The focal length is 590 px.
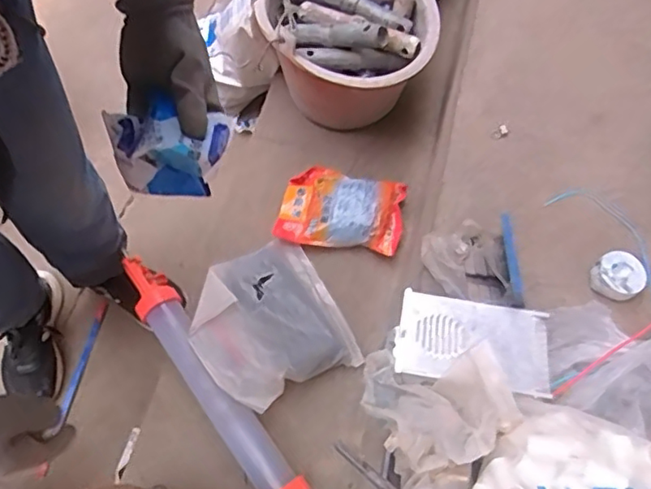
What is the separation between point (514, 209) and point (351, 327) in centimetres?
31.1

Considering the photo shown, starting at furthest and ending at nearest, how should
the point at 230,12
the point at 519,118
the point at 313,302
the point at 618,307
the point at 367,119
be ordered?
1. the point at 367,119
2. the point at 230,12
3. the point at 313,302
4. the point at 519,118
5. the point at 618,307

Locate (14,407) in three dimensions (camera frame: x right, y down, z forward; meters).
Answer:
(-0.267, 0.140, 0.502)

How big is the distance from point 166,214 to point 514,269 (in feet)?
2.356

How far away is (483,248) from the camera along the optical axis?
72.8cm

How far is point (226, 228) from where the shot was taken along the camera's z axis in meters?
1.042

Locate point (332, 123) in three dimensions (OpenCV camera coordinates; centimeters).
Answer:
(1.3, -23.6, 114.2)

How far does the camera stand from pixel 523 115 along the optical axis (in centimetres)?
83.8

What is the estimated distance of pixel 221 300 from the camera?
882mm

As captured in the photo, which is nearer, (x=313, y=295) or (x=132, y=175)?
(x=132, y=175)

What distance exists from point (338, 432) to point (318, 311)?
18.3 cm

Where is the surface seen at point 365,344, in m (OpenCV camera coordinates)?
(0.062, 0.155, 0.905)

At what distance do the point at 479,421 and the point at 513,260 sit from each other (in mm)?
194

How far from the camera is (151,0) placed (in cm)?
50.4

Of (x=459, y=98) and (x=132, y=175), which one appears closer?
(x=132, y=175)

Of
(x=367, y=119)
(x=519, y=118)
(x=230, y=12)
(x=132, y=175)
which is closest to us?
(x=132, y=175)

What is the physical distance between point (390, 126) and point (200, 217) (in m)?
0.404

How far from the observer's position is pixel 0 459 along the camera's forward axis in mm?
474

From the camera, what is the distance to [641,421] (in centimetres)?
61.8

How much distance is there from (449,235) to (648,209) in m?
0.312

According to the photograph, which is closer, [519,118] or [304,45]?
[519,118]

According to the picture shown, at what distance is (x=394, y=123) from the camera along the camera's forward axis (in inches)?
44.78

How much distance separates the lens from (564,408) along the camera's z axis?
0.590 m
